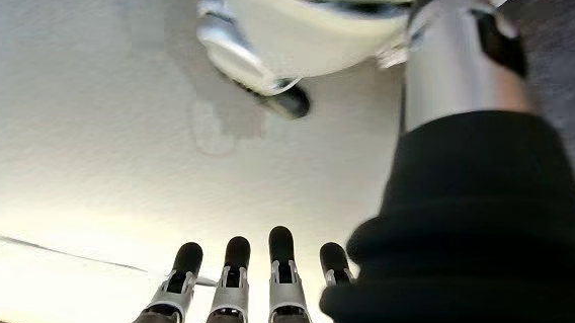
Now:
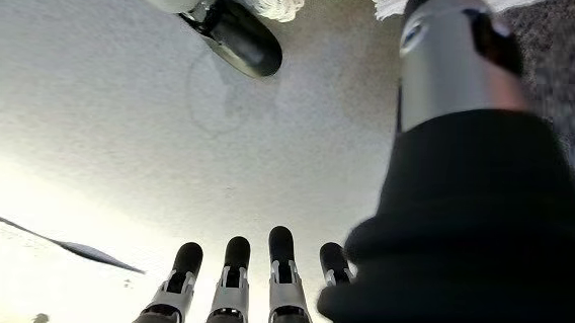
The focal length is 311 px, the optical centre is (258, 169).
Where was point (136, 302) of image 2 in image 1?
out of view
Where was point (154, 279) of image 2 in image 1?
hidden
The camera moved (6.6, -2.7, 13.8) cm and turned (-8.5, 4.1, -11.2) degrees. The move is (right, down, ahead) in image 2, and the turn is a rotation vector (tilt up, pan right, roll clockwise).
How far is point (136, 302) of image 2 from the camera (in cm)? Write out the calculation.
In image 1: out of view, so can't triangulate
Estimated depth ~ 57.2 cm
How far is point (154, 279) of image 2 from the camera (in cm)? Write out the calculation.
In image 1: hidden, so can't triangulate
Estimated depth ~ 55.7 cm
